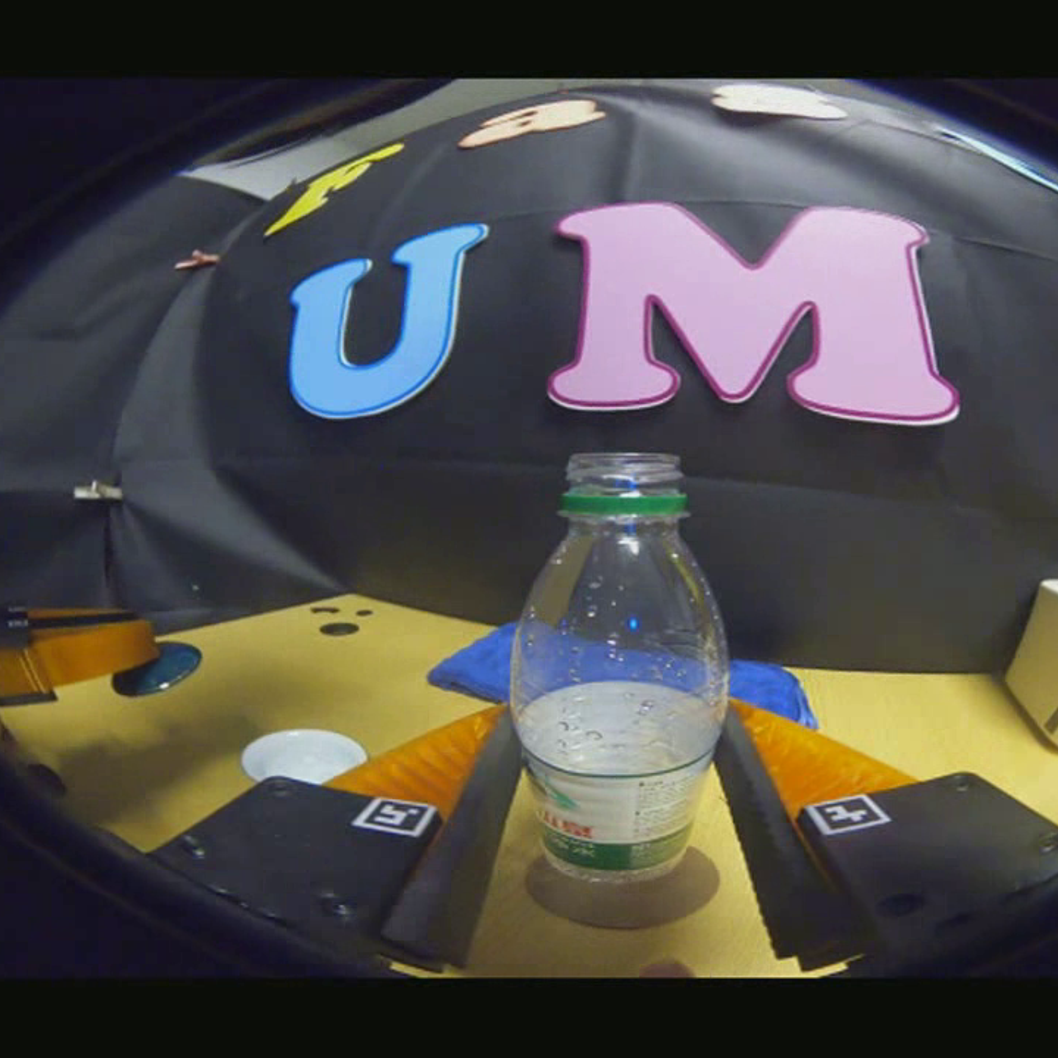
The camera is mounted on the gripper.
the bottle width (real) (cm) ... 5.6
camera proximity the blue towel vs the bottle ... bottle
